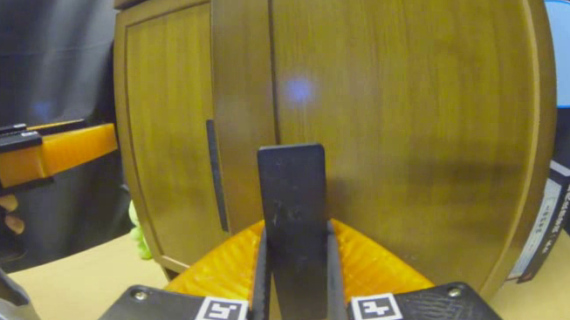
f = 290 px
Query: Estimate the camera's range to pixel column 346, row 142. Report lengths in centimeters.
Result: 17.3 cm
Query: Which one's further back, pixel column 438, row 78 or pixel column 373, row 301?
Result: pixel column 438, row 78
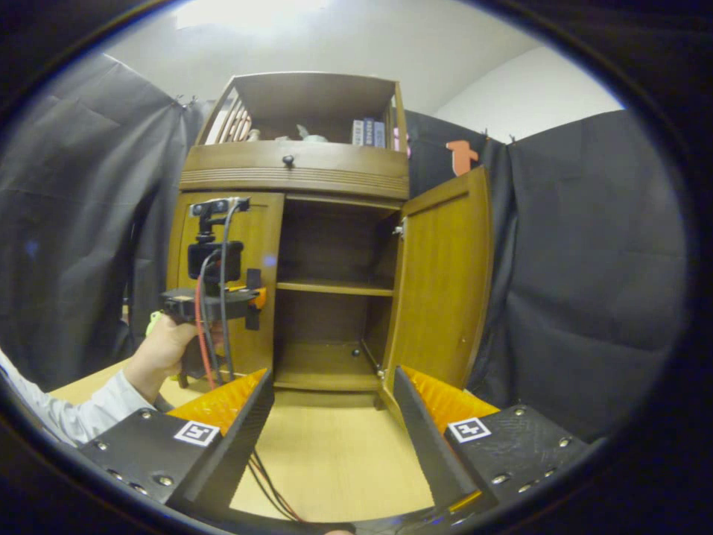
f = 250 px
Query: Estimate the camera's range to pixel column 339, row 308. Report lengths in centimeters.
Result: 95.5 cm
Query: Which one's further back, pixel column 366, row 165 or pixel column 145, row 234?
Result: pixel column 145, row 234
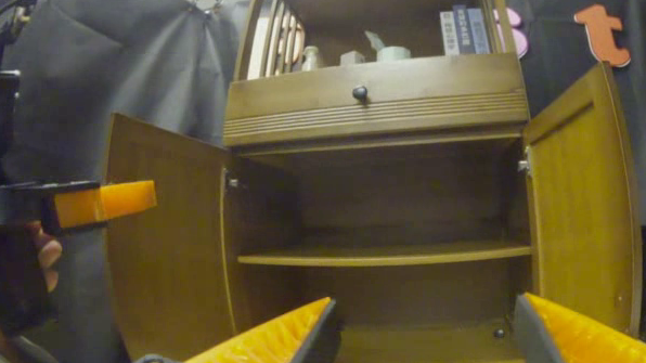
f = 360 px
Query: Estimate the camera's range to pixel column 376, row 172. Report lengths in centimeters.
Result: 97.1 cm
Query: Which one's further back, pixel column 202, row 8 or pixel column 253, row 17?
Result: pixel column 202, row 8
